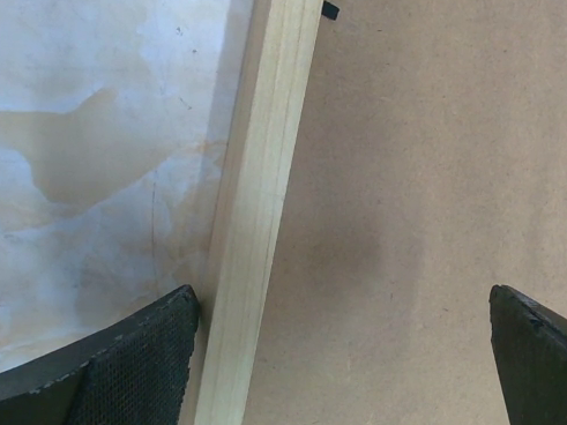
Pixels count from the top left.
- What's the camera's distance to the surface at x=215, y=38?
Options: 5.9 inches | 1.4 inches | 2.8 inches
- 5.9 inches
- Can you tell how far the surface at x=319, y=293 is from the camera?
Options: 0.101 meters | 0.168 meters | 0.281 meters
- 0.168 meters
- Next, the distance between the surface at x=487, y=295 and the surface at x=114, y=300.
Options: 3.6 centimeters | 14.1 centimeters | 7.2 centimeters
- 14.1 centimeters
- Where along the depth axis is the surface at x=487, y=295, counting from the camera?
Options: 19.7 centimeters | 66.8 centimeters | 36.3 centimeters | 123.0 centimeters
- 19.7 centimeters
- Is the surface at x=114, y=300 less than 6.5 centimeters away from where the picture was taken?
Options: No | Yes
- No
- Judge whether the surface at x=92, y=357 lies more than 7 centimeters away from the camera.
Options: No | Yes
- Yes
